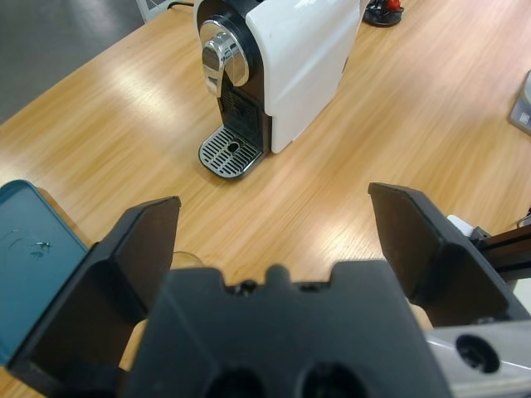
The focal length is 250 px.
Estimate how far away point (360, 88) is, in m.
0.47
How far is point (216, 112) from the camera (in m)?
0.44
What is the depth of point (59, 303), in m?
0.06
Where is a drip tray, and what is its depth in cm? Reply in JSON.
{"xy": [227, 155], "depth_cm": 38.0}
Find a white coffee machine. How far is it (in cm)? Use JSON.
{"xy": [275, 54], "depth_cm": 24.1}
